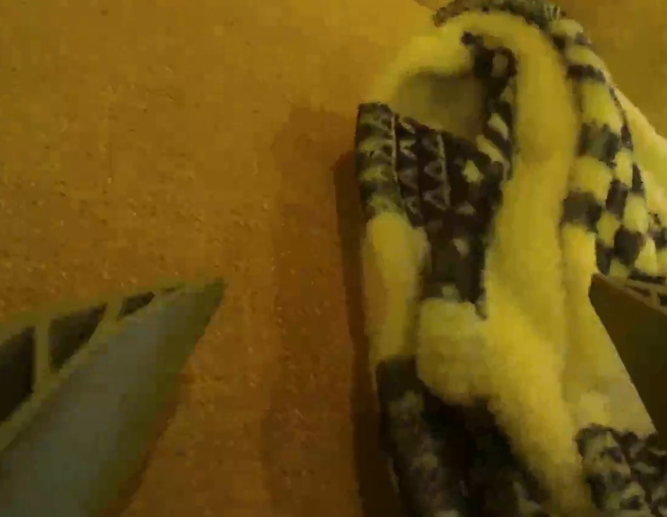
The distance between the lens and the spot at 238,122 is 190 millimetres.
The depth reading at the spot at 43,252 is 134 millimetres.
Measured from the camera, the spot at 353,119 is 238 millimetres away.
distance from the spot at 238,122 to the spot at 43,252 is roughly 77 millimetres
